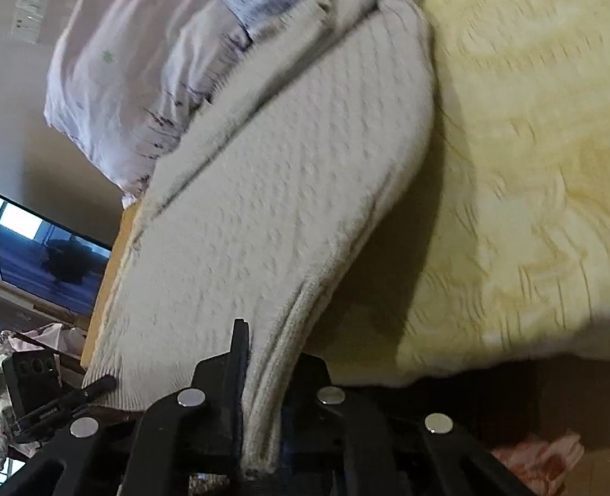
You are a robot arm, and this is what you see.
- Give me the depth of the point at (365, 307). (Unit: cm) Just the number.
= 15.4
- Could you estimate how far the point at (545, 120) is from the camera (cm)? Just the number.
= 10.6
- How far from the camera would you say the point at (293, 421) is (cm)? Just the number.
= 7.8
- Could you estimate how far the point at (22, 186) is from the camera (cm)? Just the number.
= 101.6
- Can you estimate how far the point at (351, 449) is from the point at (545, 120) (cm)? Just the number.
= 13.2
